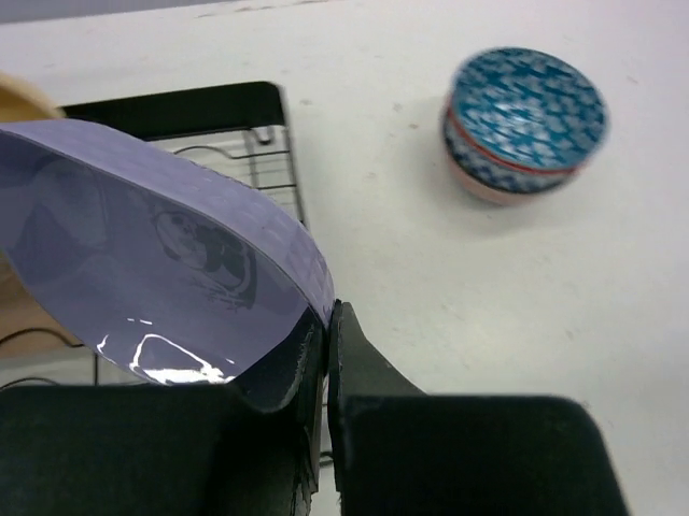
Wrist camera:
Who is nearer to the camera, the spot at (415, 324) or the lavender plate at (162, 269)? The lavender plate at (162, 269)
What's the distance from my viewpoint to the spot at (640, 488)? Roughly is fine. Approximately 291 mm
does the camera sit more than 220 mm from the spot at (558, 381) Yes
